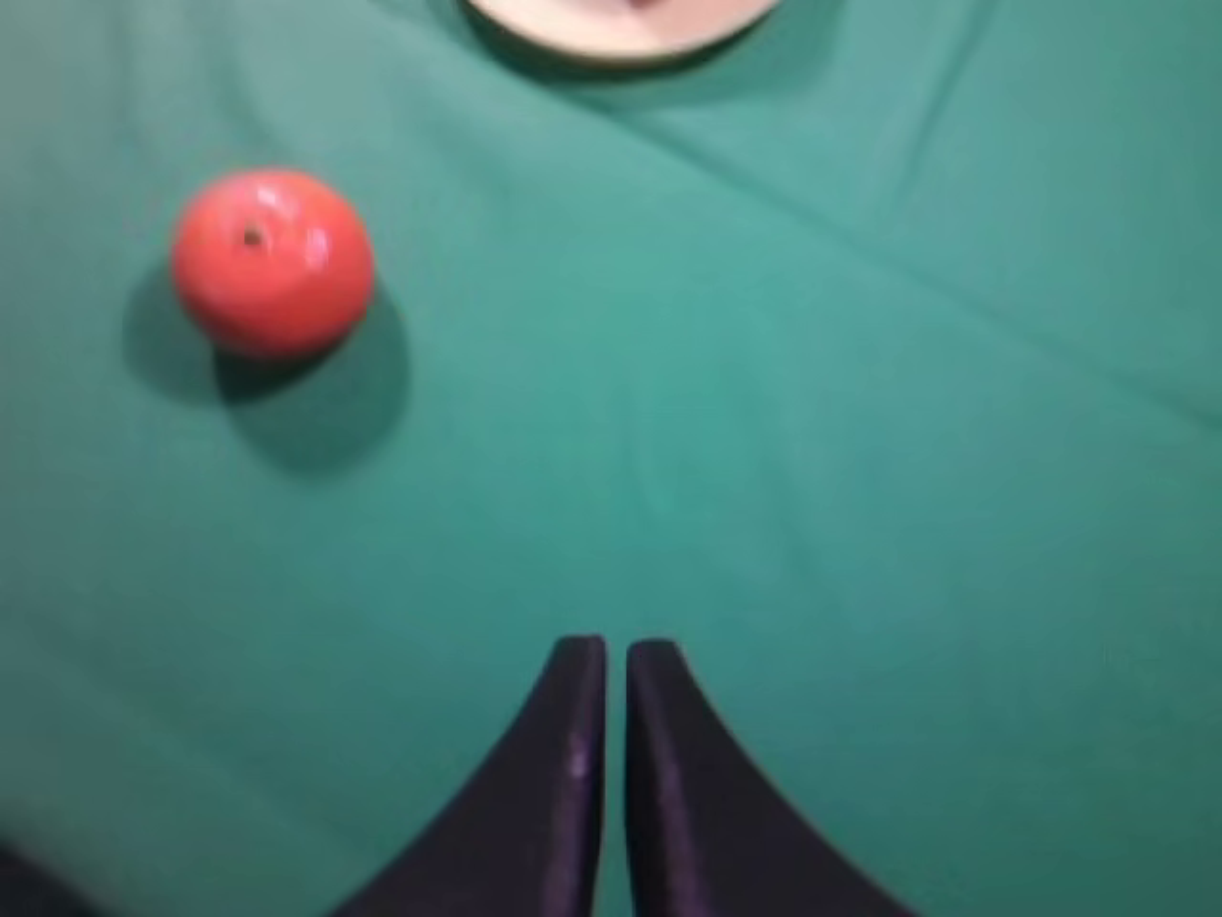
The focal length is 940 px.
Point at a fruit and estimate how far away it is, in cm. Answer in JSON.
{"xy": [273, 260], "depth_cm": 34.7}
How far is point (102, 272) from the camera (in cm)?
40.6
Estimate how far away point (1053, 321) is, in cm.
40.1
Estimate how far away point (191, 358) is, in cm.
39.8
